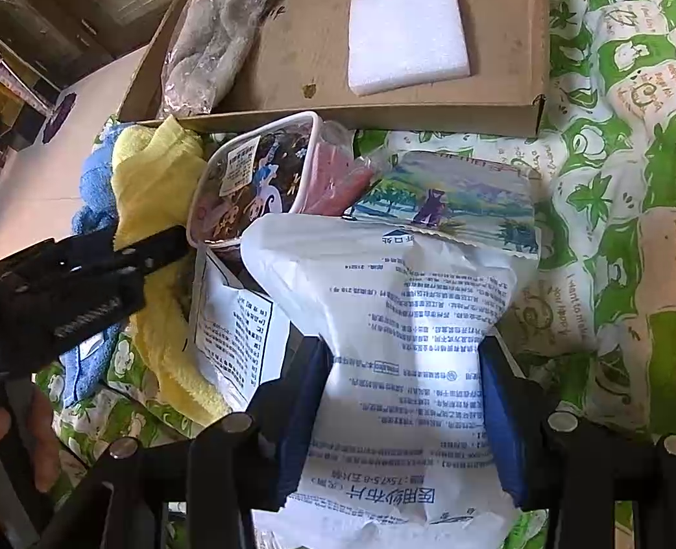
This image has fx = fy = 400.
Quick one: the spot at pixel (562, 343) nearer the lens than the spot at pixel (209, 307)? Yep
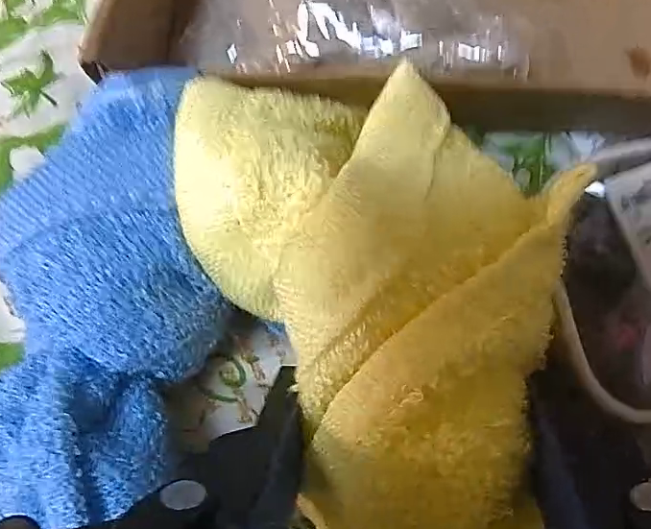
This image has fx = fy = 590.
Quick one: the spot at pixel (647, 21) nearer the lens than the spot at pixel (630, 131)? Nope
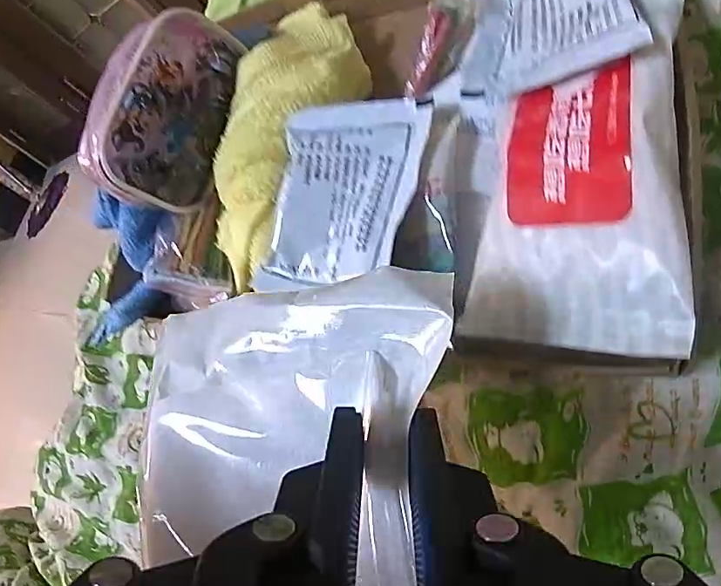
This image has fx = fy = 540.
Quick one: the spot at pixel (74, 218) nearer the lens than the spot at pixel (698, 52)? Nope
